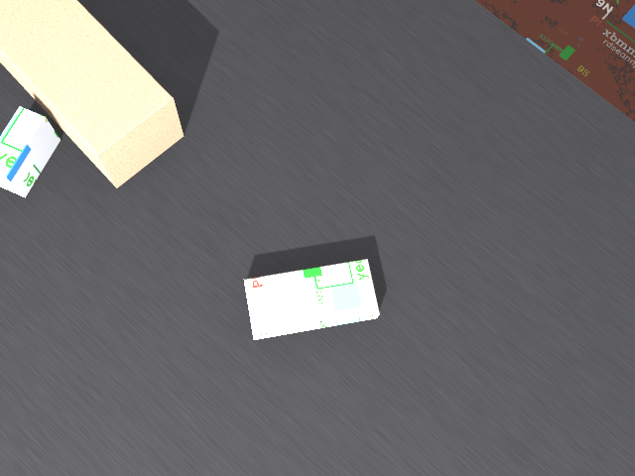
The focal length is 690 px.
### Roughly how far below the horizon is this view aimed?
~72 degrees

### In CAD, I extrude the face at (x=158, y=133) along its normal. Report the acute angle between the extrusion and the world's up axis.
~90 degrees

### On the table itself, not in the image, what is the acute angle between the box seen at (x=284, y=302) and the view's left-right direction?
~11 degrees

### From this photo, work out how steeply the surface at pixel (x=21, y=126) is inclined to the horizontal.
~0 degrees

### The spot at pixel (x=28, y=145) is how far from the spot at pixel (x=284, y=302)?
~25.2 centimetres

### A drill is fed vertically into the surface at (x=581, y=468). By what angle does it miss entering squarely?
~0 degrees

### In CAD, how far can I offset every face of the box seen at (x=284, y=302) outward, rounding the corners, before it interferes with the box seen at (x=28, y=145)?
~20.9 centimetres

